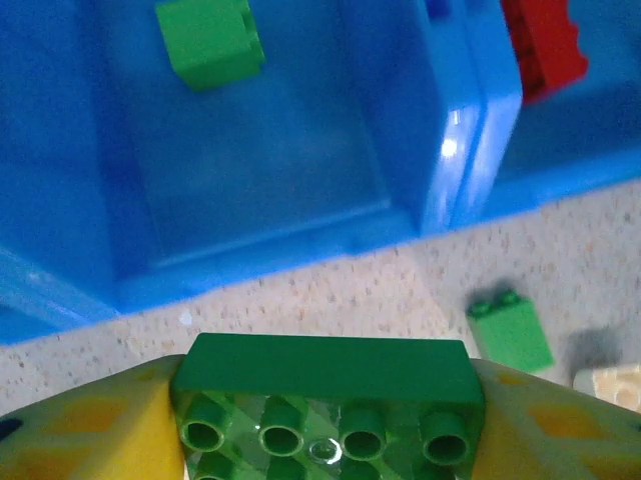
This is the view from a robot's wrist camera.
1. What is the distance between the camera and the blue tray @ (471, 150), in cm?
11.9
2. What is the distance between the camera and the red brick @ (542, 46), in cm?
18.1
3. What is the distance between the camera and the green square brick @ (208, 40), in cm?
18.2
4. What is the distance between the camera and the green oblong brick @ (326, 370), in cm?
8.2
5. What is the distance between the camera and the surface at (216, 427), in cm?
7.7
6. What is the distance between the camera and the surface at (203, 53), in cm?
18.2
